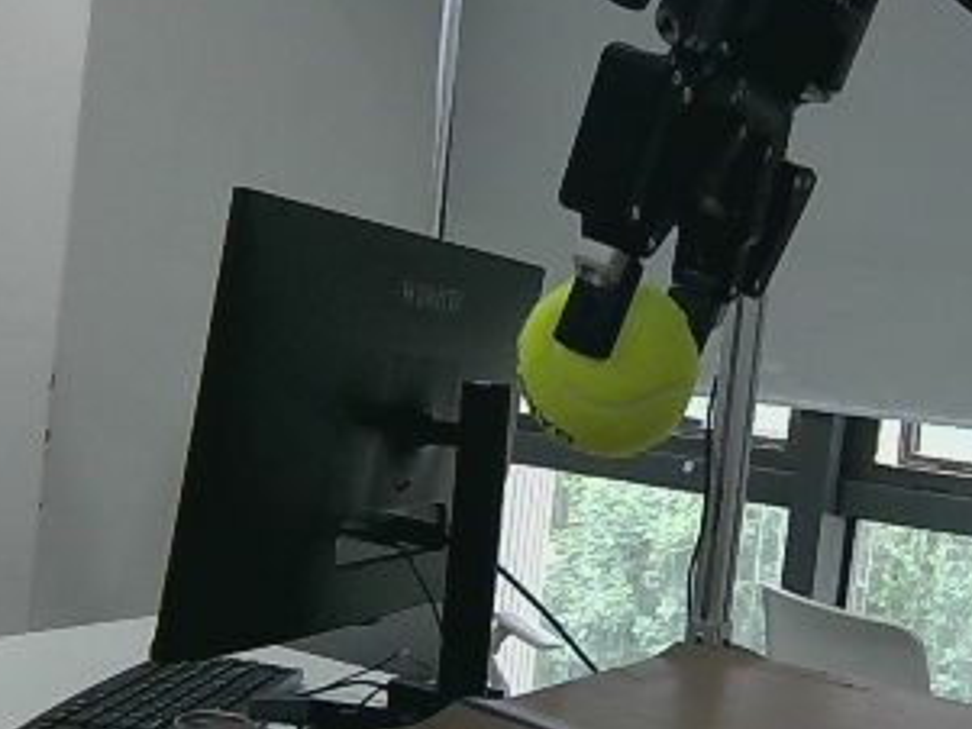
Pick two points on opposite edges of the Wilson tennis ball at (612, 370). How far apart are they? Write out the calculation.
True span ≈ 6.2 cm
Edge pixels: (518, 370), (695, 370)
Span in the image = 695 − 518 = 177 px
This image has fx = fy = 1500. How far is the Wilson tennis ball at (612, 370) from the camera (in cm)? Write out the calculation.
Distance = focal length × true span / span in the image = 1500 × 6.2 / 177 = 52.5 cm
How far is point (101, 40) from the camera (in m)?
2.105
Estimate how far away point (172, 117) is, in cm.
224.3
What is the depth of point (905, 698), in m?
1.275
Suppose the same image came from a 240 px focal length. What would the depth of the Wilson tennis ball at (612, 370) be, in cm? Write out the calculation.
Distance = focal length × true span / span in the image = 240 × 6.2 / 177 = 8.4 cm
